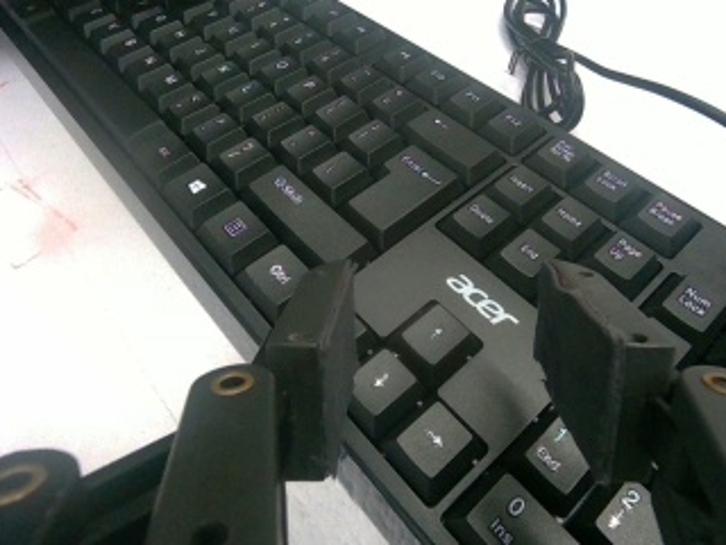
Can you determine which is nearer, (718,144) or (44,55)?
(718,144)

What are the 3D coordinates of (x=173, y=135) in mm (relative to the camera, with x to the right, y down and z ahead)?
(-68, -49, 183)

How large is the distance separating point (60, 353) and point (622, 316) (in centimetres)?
15.5

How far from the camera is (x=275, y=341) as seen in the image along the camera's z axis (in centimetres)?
7.4

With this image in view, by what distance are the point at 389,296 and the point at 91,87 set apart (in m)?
0.157

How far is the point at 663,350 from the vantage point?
0.217 feet

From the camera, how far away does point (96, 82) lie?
0.208 m

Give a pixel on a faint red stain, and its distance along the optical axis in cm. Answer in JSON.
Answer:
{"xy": [48, 230], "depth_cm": 18.5}

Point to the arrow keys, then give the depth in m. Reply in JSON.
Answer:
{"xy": [436, 439], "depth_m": 0.112}

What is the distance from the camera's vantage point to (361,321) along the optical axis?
13.6 cm

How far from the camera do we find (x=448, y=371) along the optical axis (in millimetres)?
124

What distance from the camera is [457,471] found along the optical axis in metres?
0.110

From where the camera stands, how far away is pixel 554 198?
6.03 inches

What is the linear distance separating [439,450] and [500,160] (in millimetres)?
99

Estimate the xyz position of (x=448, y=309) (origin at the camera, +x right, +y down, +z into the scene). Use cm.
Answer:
(2.4, 1.0, 13.5)

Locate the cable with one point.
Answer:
[645, 85]

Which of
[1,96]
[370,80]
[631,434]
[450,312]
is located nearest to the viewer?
[631,434]

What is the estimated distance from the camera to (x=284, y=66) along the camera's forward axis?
0.201 meters

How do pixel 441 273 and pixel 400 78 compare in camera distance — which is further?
pixel 400 78

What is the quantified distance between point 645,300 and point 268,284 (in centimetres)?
10.5
